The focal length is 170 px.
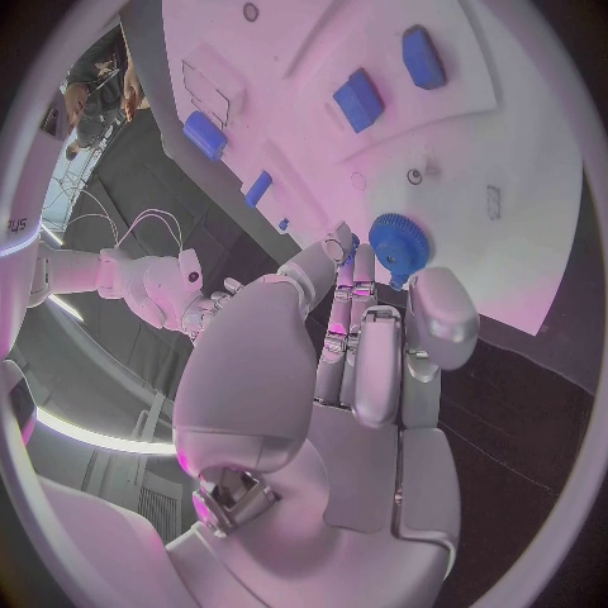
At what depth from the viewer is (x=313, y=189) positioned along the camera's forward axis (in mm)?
174

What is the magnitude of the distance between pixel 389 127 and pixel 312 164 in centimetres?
8.9

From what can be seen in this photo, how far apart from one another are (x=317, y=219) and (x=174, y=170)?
1.253 m

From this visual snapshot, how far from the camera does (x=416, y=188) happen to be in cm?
9.6

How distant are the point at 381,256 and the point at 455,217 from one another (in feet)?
0.228

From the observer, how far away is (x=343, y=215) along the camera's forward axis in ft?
0.580

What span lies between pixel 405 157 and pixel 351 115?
4.6 centimetres

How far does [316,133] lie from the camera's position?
0.365 feet

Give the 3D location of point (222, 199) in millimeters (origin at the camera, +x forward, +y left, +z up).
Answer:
(486, 282, 279)

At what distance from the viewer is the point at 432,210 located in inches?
3.90

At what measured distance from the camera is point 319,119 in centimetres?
9.8

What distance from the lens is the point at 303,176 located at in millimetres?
166

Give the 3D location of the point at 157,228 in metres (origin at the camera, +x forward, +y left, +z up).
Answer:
(0.808, 0.958, 0.390)

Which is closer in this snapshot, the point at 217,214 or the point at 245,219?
the point at 245,219

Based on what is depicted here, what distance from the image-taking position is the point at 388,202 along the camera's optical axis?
0.407ft

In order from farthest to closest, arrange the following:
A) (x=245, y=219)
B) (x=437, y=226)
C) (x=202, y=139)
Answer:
(x=245, y=219) > (x=202, y=139) > (x=437, y=226)

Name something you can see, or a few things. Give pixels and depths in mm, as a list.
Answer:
- blue gear [400, 245]: 124 mm

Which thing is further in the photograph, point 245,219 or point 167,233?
point 167,233
